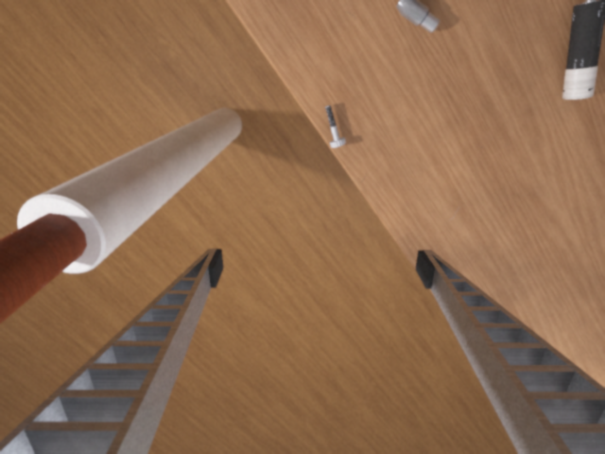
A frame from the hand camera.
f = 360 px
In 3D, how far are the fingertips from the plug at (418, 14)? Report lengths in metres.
0.238 m
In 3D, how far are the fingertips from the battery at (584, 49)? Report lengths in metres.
0.294 m
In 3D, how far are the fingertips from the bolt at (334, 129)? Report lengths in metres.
0.203 m
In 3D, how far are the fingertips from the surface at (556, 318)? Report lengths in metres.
0.395 m
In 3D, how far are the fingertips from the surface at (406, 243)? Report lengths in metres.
0.252 m
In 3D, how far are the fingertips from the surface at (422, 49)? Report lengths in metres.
0.243 m
